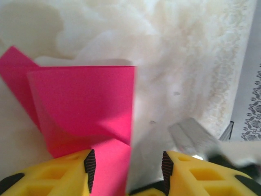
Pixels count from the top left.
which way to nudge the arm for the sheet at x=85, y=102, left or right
That's left.
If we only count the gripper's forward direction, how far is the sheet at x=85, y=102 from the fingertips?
It's 0.7 cm.
